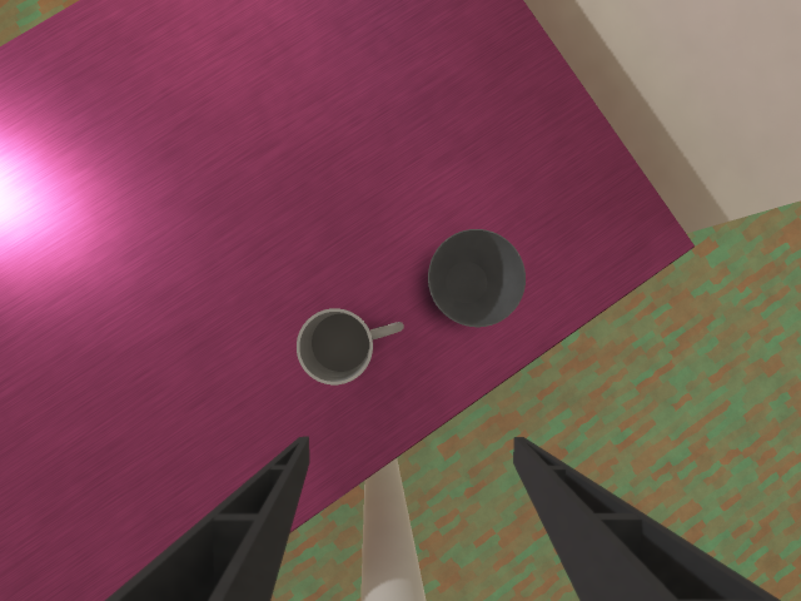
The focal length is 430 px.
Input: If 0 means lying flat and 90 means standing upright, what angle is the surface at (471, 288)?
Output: approx. 0 deg
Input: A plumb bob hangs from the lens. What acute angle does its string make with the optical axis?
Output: approx. 5 deg
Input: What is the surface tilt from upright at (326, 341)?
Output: approx. 90 deg
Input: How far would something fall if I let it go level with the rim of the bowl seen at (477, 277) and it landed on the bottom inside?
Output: approx. 2.1 inches
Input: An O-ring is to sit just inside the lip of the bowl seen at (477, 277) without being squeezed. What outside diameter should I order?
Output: approx. 4.1 inches
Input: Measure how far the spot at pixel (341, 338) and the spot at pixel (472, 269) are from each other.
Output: approx. 7.1 inches
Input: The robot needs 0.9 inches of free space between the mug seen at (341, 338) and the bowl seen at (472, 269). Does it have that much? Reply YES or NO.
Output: YES
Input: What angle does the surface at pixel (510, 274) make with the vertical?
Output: approx. 27 deg
